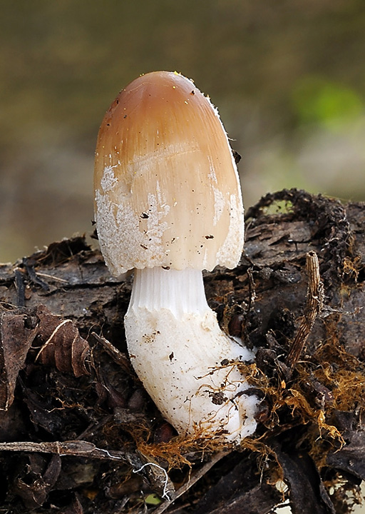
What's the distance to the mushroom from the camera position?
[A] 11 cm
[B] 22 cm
A
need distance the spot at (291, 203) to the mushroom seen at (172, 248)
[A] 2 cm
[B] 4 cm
B
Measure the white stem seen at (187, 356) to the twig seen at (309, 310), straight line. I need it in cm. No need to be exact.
2 cm
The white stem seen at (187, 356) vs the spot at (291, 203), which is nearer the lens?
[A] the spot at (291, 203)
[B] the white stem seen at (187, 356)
B
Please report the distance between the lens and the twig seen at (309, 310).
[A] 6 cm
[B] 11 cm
B
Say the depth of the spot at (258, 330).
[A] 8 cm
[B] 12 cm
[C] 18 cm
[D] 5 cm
B
